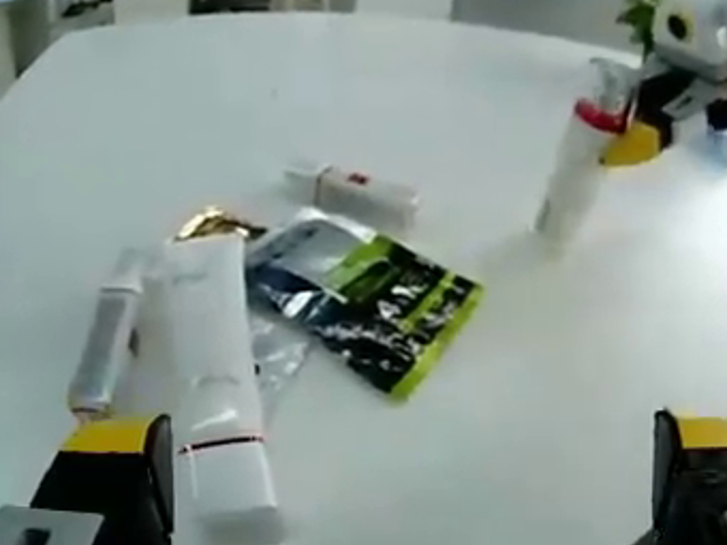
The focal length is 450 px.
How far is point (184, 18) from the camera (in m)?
0.900
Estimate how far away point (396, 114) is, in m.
0.561
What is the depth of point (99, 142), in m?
0.408
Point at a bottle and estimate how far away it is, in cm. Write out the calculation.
Position in the image: (343, 191)
Edges: (287, 177), (415, 212)
Span in the image = sqrt((415 - 287)**2 + (212 - 177)**2) = 133 px
Real span ~ 11.3 cm
Distance = focal length * real span / span in the image = 450 * 11.3 / 133 = 38.2 cm
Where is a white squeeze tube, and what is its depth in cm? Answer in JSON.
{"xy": [219, 413], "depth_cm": 18.2}
